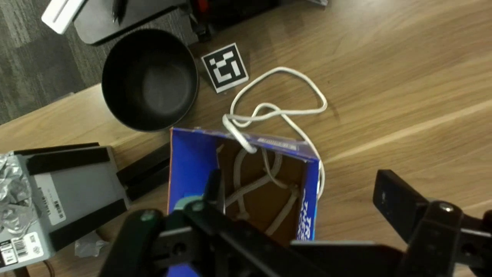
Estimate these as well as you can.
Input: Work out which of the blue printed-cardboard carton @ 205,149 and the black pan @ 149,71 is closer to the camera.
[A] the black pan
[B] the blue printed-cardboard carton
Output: B
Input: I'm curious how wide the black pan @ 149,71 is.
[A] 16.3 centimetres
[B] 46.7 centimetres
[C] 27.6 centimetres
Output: A
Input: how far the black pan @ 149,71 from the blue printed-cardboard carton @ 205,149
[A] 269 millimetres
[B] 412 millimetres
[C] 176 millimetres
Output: A
